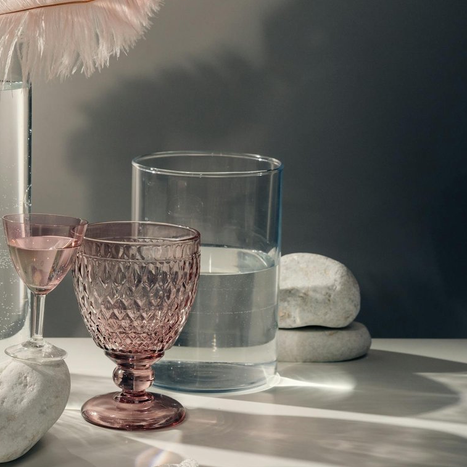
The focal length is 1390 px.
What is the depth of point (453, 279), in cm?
125.3
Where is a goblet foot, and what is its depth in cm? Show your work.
Position in the image: (133, 411)
Edges: (81, 411), (184, 413)
Span in pixels = sqrt((184 - 81)^2 + (413 - 411)^2) = 103 px
Physical span ≈ 7.2 cm
Depth = focal length * physical span / span in pixels = 1390 * 7.2 / 103 = 97.2 cm
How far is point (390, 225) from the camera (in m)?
1.24
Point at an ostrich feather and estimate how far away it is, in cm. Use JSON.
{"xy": [23, 24], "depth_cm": 94.9}
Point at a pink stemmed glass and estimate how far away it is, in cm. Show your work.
Position in the image: (135, 312)
Edges: (131, 429), (139, 221)
Span in pixels = sqrt((139 - 131)^2 + (429 - 221)^2) = 208 px
Physical span ≈ 14.0 cm
Depth = focal length * physical span / span in pixels = 1390 * 14.0 / 208 = 93.6 cm
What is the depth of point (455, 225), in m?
1.25
